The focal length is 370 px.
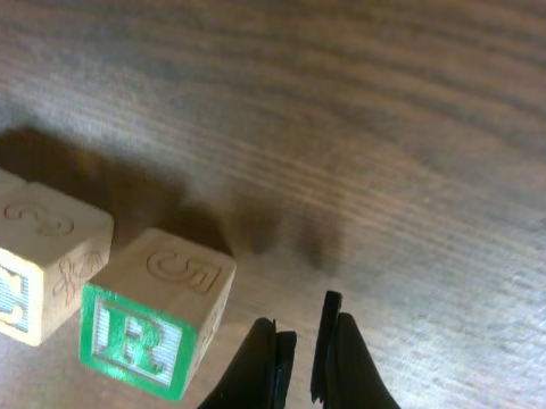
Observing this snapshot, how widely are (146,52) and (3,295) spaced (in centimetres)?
7.4

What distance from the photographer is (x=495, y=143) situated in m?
0.083

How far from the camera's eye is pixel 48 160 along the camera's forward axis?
4.47 inches

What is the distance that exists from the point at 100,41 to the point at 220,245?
0.209 ft

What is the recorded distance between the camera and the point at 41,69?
0.334 feet

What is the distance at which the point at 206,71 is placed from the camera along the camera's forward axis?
92mm

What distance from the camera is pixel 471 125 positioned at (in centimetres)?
8.3

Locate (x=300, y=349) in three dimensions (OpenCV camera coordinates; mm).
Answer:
(9, 48, 122)

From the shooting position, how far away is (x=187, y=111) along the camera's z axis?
3.82 inches

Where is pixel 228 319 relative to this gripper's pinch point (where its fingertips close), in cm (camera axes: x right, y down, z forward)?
(-1.7, 0.4, 2.9)

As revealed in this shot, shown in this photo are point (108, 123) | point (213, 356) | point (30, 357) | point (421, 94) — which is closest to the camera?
point (421, 94)

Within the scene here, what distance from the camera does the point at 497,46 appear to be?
76 mm

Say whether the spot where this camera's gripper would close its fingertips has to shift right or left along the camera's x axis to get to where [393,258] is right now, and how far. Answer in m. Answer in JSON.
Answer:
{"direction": "right", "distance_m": 0.031}

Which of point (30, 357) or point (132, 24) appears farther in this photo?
point (30, 357)

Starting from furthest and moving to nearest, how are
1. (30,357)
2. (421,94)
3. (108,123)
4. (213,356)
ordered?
(30,357), (213,356), (108,123), (421,94)

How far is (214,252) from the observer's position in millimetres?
111

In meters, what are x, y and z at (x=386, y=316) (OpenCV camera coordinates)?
(0.034, 0.033, 0.109)

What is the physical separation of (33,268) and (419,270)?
0.100 meters

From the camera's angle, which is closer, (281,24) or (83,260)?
(281,24)

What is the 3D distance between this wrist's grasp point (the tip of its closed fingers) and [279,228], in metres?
0.029

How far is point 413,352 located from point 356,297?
26 mm

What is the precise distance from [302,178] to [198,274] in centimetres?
3.8

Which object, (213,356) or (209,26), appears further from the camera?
(213,356)

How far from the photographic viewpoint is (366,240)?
100 millimetres

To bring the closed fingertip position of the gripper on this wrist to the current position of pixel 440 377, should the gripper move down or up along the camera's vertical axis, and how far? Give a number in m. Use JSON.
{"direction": "down", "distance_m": 0.020}

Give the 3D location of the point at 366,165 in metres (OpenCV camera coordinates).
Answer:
(0.024, -0.010, 0.092)
